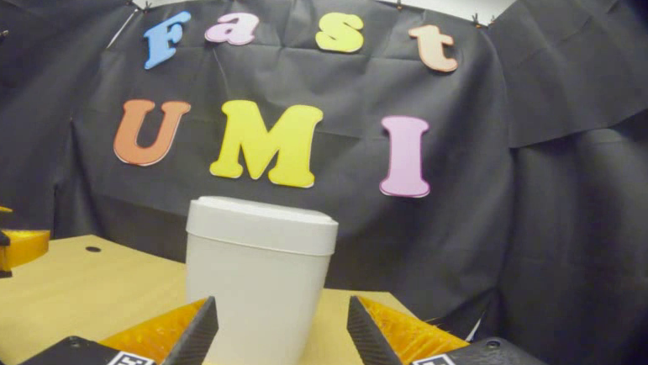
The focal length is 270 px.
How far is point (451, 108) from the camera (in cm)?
78.7
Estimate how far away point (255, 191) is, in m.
0.87
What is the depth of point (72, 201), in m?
0.88
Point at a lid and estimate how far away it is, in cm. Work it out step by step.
Position in the image: (234, 220)
Edge pixels: (188, 214), (335, 236)
Size in pixels = √((335 − 188)² + (236 − 214)²) = 149 px
Real size ≈ 18.5 cm
Depth = focal length × real size ÷ size in pixels = 270 × 18.5 ÷ 149 = 33.5 cm
